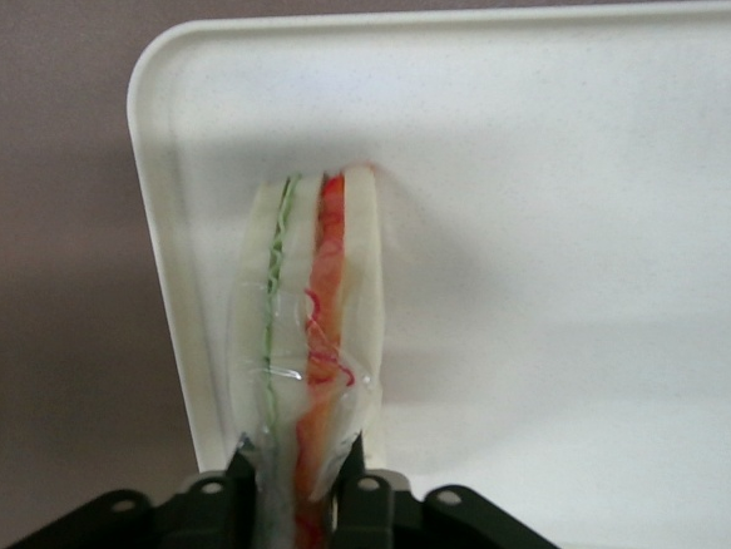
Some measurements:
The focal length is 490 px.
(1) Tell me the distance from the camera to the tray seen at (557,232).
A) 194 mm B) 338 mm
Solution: A
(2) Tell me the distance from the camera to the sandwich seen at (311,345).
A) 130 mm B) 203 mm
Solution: A
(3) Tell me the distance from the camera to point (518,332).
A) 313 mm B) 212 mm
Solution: B
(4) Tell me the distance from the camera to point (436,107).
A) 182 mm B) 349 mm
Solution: A
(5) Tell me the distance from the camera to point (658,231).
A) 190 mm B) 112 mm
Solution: A
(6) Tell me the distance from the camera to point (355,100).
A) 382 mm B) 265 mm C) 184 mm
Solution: C
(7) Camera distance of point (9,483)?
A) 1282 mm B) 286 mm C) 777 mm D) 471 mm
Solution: B
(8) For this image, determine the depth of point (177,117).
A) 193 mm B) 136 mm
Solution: A
